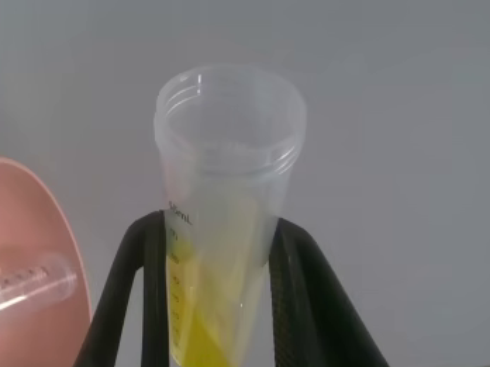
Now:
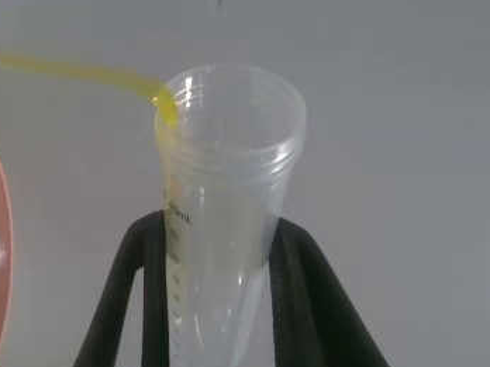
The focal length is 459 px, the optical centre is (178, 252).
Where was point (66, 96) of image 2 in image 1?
[99, 117]
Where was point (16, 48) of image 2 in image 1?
[44, 88]
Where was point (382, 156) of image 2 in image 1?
[434, 82]
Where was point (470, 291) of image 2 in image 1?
out of view
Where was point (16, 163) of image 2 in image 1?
[71, 192]
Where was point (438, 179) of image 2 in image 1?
out of view
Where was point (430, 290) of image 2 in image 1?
out of view
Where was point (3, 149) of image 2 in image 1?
[57, 182]
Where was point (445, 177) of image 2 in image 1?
out of view
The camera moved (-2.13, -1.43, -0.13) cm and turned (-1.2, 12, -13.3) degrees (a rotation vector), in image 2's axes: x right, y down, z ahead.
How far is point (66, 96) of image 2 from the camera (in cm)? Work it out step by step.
Same point in image 1: (99, 117)
Lens distortion: small
With the camera's turn undone = (99, 117) rotated by (1.2, -12, 13.3) degrees = (32, 72)
Shift in x = 32 − 66 = -34 px
Pixels from centre = 32 − 178 = -146 px
Depth = (focal length × move right − pixels from centre × move ahead) ÷ shift = (459 × (-2.13) − (-146) × (-0.13)) ÷ (-34) = (-977.67 − 18.98) ÷ (-34) = -996.65 ÷ (-34) = 29.3 cm
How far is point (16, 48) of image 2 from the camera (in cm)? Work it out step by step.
Same point in image 1: (44, 88)
Lens distortion: small
With the camera's turn undone = (44, 88) rotated by (1.2, -12, 13.3) degrees = (-21, 23)
Shift in x = -21 − 16 = -37 px
Pixels from centre = -21 − 178 = -199 px
Depth = (focal length × move right − pixels from centre × move ahead) ÷ shift = (459 × (-2.13) − (-199) × (-0.13)) ÷ (-37) = (-977.67 − 25.87) ÷ (-37) = -1003.54 ÷ (-37) = 27.1 cm
